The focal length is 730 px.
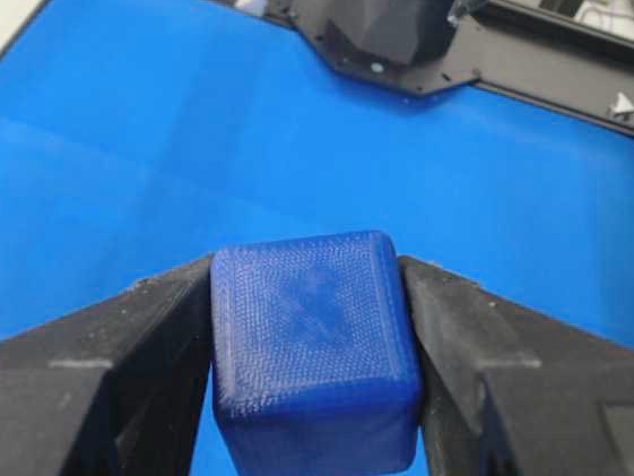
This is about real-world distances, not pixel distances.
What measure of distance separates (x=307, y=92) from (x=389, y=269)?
0.555 meters

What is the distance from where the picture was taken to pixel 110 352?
9.3 cm

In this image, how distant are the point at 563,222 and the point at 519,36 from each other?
268 millimetres

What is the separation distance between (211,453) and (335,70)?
388 millimetres

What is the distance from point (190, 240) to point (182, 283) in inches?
16.46

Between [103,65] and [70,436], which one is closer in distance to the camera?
[70,436]

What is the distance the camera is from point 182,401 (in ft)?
0.424

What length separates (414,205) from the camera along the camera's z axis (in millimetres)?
629

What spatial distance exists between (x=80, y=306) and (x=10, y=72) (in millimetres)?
229

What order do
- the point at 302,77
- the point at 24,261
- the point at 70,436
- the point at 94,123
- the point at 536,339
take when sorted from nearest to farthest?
the point at 70,436 → the point at 536,339 → the point at 24,261 → the point at 94,123 → the point at 302,77

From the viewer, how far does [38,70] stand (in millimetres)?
602

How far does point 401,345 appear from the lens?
5.27 inches

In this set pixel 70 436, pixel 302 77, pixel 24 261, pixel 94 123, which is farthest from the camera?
pixel 302 77

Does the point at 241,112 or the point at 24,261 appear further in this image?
the point at 241,112

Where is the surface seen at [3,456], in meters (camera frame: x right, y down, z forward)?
(-0.033, 0.023, 0.077)

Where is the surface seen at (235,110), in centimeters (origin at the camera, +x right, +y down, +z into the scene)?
(-7.1, -11.1, 64.1)

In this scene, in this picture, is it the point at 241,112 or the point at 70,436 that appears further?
the point at 241,112

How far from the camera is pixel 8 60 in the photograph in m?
0.601

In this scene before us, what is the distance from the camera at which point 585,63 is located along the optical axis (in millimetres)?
828

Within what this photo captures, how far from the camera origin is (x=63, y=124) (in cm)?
57.4

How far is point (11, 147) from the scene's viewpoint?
0.547 metres

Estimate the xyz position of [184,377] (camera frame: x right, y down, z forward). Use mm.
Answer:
(-24, 25, 131)

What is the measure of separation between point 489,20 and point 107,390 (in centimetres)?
82.1
